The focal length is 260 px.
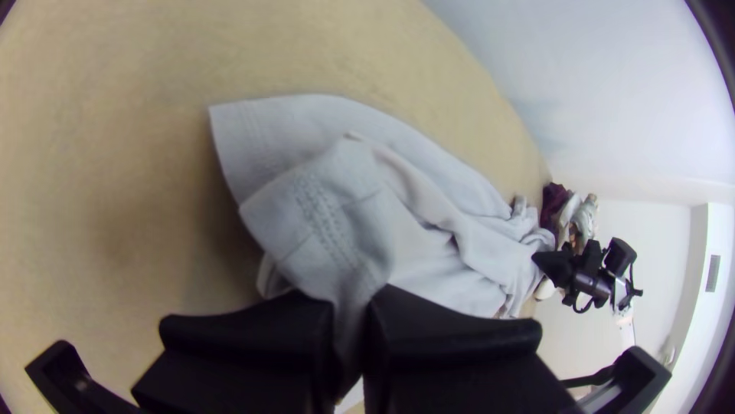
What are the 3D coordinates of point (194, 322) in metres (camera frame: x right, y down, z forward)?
(-0.031, 0.022, 0.044)

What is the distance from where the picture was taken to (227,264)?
0.392 feet

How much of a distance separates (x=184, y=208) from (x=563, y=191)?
83.1cm

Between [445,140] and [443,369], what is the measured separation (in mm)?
228

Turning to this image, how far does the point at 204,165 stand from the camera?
10.9 cm

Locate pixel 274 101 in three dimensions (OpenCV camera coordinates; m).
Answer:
(-0.038, -0.056, 0.122)

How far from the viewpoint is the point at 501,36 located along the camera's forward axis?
0.872 feet

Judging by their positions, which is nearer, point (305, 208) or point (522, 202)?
point (305, 208)

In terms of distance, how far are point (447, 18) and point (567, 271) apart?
1.510 ft

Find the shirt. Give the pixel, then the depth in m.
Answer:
(329, 208), 0.090 m

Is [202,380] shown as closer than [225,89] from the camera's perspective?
Yes

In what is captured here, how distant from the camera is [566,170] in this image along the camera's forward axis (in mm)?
872

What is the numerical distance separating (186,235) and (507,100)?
484 millimetres

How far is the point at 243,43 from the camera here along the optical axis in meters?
0.11

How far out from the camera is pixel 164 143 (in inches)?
3.77

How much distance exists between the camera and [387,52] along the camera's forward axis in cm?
17.8

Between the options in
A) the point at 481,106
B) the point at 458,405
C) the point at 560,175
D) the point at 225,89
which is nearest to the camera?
the point at 458,405

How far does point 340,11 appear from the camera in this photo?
0.486 feet
